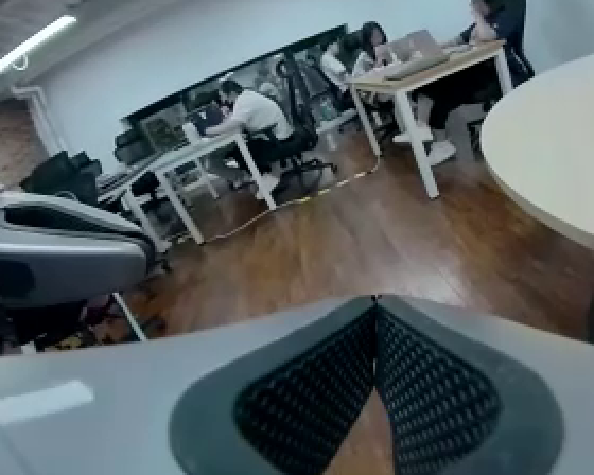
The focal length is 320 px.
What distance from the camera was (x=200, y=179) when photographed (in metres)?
3.88

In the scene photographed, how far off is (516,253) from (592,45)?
1381mm

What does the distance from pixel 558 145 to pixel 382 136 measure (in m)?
2.28

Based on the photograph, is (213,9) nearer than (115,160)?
Yes

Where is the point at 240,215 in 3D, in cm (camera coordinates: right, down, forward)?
(-43.7, -16.5, 256.8)

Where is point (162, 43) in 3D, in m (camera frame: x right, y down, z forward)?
(-1.578, -1.978, 3.068)

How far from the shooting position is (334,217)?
1.91 metres

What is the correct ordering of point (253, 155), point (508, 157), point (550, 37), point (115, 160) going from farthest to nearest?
point (115, 160)
point (253, 155)
point (550, 37)
point (508, 157)

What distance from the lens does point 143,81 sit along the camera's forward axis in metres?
3.28

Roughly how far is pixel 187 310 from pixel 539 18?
2.74 meters

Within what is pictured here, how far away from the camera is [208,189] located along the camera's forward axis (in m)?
3.52

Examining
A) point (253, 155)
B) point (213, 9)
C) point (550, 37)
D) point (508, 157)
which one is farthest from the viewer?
point (213, 9)

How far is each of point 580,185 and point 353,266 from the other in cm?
119.8

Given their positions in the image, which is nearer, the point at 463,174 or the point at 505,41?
the point at 505,41

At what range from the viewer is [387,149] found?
237.5 centimetres

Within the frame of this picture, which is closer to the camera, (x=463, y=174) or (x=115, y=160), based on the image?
(x=463, y=174)

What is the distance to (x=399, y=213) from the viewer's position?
162.2cm

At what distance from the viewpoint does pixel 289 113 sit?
2.36m

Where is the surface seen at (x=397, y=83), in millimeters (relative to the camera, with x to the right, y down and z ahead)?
(441, -688, 1279)

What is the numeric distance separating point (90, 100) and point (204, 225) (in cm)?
220.6

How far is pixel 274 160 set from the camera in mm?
2328

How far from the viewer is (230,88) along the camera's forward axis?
85.46 inches

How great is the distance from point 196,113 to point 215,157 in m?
0.54
